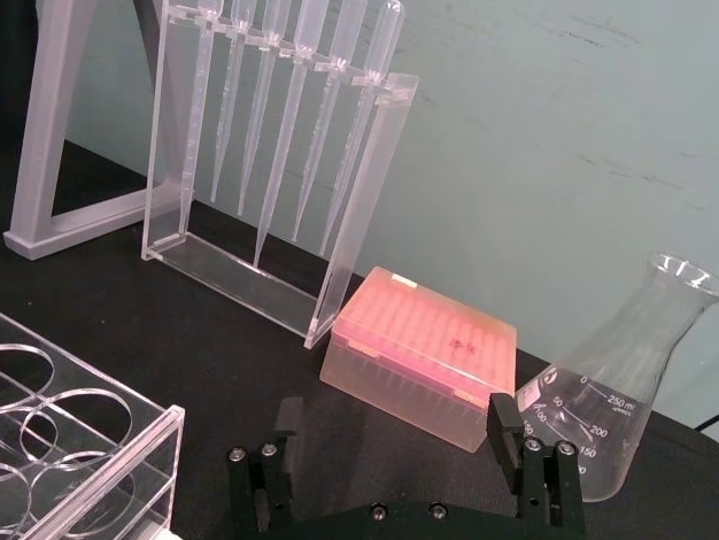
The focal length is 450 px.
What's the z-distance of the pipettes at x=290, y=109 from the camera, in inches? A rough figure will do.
11 inches

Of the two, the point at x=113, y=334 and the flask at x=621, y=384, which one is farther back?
the point at x=113, y=334

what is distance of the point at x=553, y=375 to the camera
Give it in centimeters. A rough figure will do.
24 centimeters

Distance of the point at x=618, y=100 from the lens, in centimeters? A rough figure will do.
48 centimeters

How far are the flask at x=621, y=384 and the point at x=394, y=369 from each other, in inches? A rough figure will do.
4 inches

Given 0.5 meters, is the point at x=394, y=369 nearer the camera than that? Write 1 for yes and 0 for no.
1

